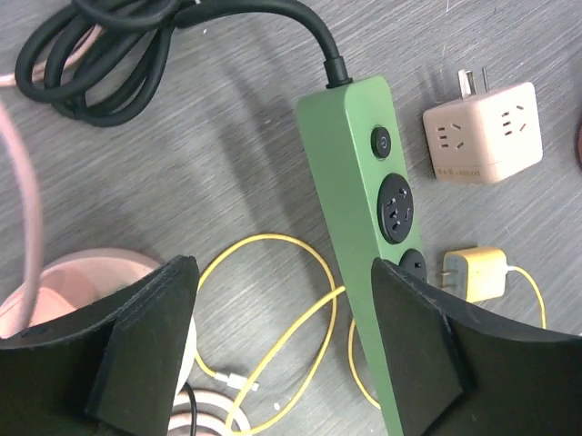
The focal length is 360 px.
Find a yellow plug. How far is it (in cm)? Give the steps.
Position in the image: (474, 272)
Endpoints: (443, 275), (506, 275)
Size in the image = 506 - 443 = 63 px
Physical size: about 5.0 cm
Depth = focal length * physical size / size in the image = 360 * 5.0 / 63 = 28.6 cm
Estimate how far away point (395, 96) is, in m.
0.266
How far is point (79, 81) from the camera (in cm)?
17.9
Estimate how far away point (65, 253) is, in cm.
20.1
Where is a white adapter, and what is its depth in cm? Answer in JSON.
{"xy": [484, 136], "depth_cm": 23.2}
